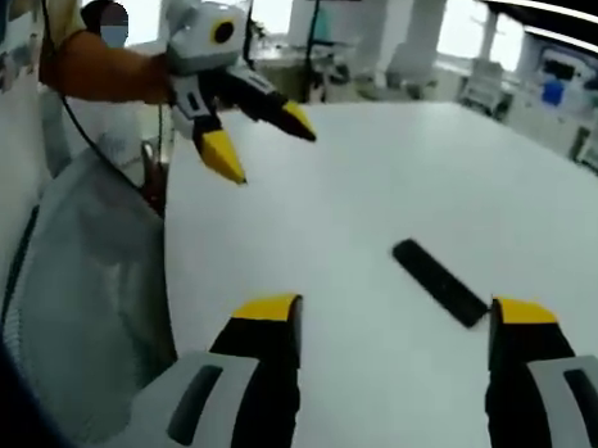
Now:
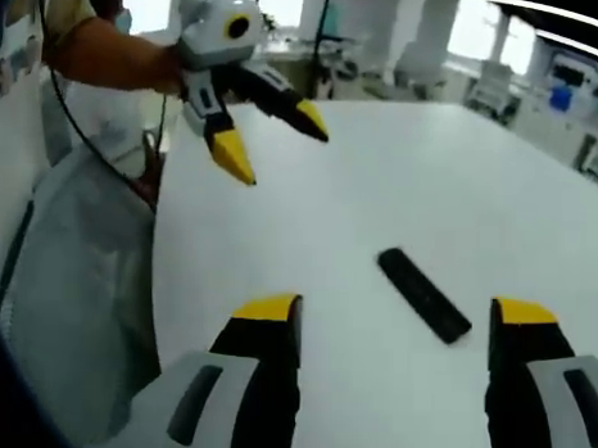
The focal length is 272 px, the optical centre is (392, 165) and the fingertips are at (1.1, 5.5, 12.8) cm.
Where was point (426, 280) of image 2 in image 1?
[441, 268]
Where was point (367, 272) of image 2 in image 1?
[379, 265]
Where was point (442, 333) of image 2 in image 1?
[460, 317]
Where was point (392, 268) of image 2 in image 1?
[406, 259]
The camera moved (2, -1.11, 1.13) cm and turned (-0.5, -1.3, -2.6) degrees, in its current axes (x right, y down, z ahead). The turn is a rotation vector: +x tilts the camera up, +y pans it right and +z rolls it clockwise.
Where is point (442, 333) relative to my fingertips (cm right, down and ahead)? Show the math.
Match in image 1: (460, 317)
Lens distortion: too large to triangulate
Estimated depth ≈ 25.3 cm
Right of the camera ≈ 5.4 cm
Down from the camera ≈ 18.4 cm
From the fingertips = (right, down, depth) − fingertips = (5.4, 18.4, 25.3) − (1.1, 5.5, 12.8) = (4.3, 12.9, 12.5) cm
Between the fingers? no
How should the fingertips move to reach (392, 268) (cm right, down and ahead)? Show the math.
Match in image 1: (406, 259)
Lens distortion: too large to triangulate
Estimated depth ≈ 32.2 cm
Right of the camera ≈ 0.0 cm
Down from the camera ≈ 12.9 cm
From the fingertips = (right, down, depth) − fingertips = (0.0, 12.9, 32.2) − (1.1, 5.5, 12.8) = (-1.1, 7.4, 19.4) cm
Between the fingers? no
